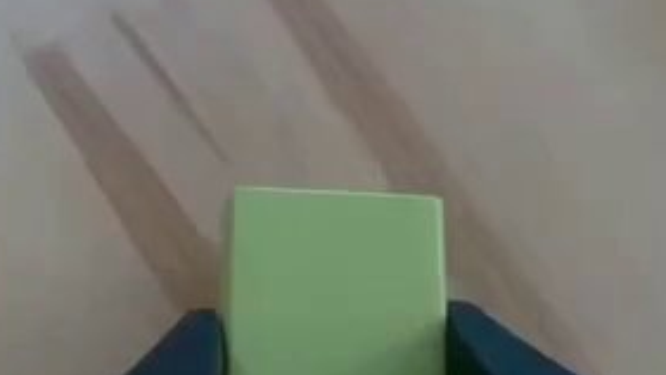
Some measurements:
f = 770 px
[request] Who's farther from the camera here, the spot at <572, 150> or the light green cube at <335, 304>?
(1) the light green cube at <335, 304>
(2) the spot at <572, 150>
[reply] 2
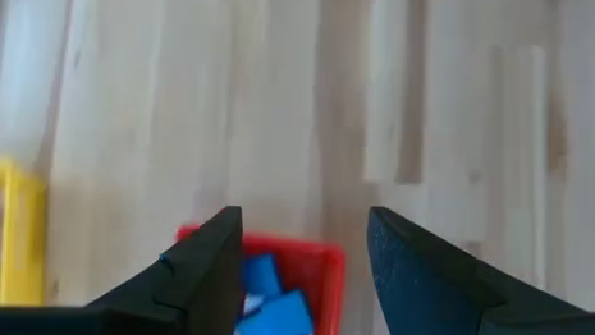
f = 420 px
[request] Who's farther from the camera here, the spot at <403, 293> or the red basket at <303, 266>?
(1) the spot at <403, 293>
(2) the red basket at <303, 266>
[reply] 2
